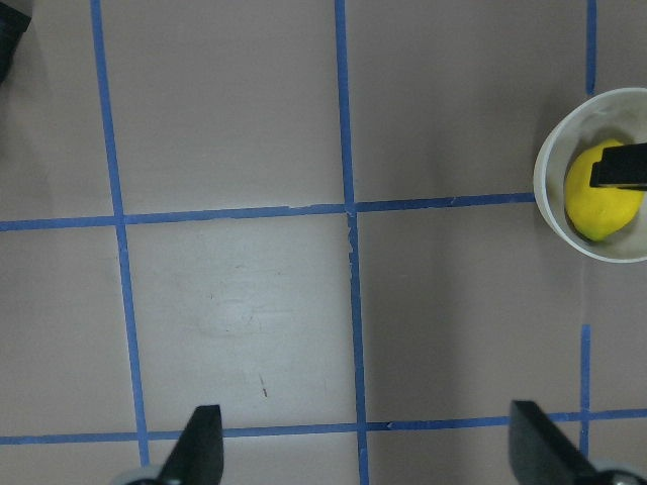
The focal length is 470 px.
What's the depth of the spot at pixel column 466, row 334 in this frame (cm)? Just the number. 49.5
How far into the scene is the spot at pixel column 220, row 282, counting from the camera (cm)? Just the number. 49.2
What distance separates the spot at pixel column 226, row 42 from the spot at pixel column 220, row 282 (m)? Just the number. 0.241
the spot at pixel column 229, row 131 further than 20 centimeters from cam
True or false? true
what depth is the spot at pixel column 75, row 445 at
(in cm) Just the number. 51.8
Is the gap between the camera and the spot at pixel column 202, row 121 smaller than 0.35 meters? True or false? false
